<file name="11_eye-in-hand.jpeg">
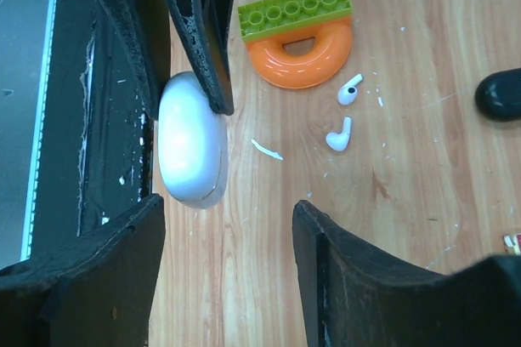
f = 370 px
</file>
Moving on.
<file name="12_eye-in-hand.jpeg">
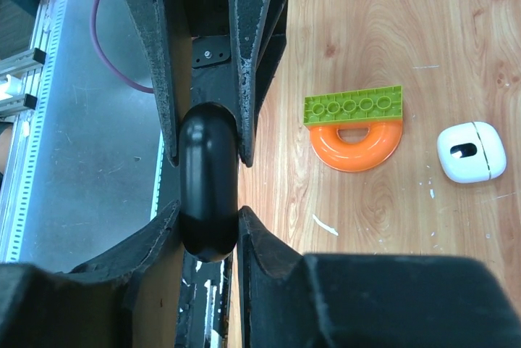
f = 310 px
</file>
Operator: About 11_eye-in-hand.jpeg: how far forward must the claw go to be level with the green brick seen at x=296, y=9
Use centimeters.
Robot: 22.7 cm
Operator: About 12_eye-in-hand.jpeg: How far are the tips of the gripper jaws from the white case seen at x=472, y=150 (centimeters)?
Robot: 25.5 cm
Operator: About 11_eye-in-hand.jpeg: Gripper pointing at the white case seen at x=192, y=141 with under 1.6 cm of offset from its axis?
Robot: no
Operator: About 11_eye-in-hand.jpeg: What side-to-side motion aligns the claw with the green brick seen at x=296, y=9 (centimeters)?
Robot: right by 5.3 cm
